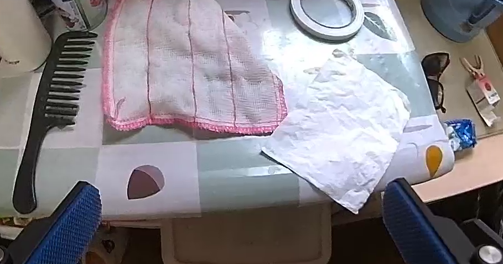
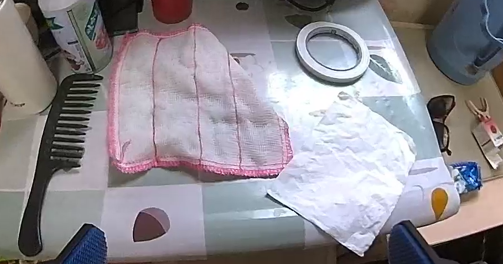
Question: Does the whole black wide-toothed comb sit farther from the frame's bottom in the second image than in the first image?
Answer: No.

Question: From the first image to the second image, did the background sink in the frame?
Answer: Yes.

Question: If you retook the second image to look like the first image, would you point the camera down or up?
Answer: Down.

